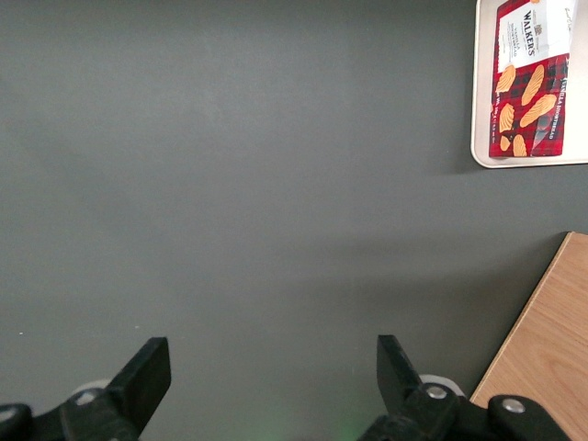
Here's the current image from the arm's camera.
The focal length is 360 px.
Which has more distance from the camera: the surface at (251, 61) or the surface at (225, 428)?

The surface at (225, 428).

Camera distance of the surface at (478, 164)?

~21.9 inches.

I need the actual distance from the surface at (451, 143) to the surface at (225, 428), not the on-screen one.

~25.5 inches.

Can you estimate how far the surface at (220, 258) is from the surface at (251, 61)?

~12.4 inches.

